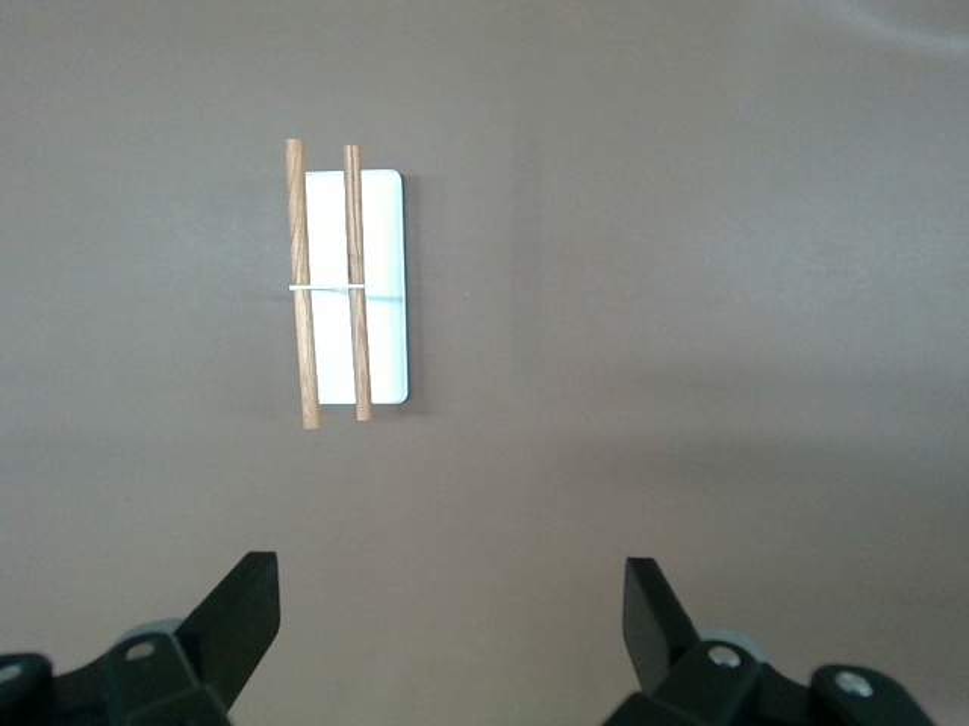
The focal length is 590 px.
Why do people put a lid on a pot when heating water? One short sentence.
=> It traps heat so the water boils faster.
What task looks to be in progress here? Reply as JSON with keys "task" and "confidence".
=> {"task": "unclear, possibly approaching an object on a flat surface", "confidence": "low"}
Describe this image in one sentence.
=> An open black two-jaw gripper faces a plain grey-brown surface with a white rounded rectangular item that has two wooden rods and a thin white crosspiece.
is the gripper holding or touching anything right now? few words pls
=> Nothing, the jaws are open and empty.
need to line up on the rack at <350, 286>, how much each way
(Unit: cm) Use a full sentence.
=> To aim the arm at the rack at <350, 286>, jog it 11.3 cm left and 10.4 cm up.
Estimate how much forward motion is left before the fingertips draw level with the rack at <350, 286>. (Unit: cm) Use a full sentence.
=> The approach-axis offset between the TCP and the rack at <350, 286> is 36.3 cm.
